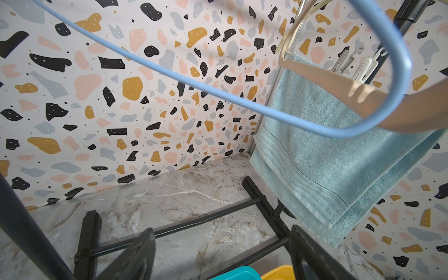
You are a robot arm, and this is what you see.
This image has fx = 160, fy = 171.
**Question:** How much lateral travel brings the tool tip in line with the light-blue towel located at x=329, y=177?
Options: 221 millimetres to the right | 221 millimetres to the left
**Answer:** 221 millimetres to the right

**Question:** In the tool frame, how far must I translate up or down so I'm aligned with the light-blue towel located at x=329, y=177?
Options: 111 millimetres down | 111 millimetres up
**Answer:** 111 millimetres down

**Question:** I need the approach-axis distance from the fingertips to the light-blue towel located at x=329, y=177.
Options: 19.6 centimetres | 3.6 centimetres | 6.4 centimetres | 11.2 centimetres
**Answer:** 19.6 centimetres

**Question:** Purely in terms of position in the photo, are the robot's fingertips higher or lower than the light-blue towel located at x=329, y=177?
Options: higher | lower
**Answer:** lower

